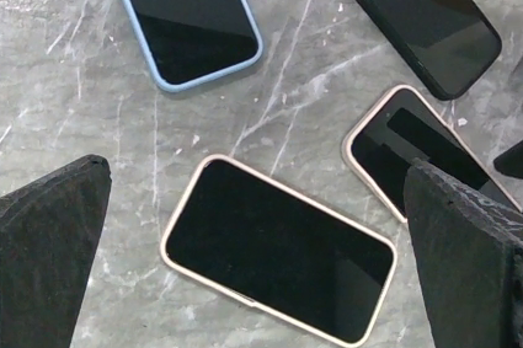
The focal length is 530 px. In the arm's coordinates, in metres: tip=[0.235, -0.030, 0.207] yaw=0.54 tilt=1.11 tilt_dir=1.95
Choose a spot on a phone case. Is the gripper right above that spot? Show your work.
Phone case: pixel (217, 75)
Spot straight below the gripper: (166, 190)
Gap right in the image: about 0.027 m
Gap up in the image: about 0.074 m
Image right, in the arm's axes = (cos(yaw), sin(yaw)) = (cos(0.54), sin(0.54)) = (0.858, 0.514)
Image up, in the arm's axes = (-sin(yaw), cos(yaw)) = (-0.514, 0.858)
Move = gap right * image right + gap up * image up = 0.027 * (0.858, 0.514) + 0.074 * (-0.514, 0.858) = (-0.015, 0.077) m
Goal = tip + move = (0.235, -0.030) + (-0.015, 0.077) = (0.220, 0.047) m
Length of the move = sqrt((-0.015)^2 + 0.077^2) = 0.078 m
Lined up (within 0.02 m)? 0.078 >= 0.02, so no
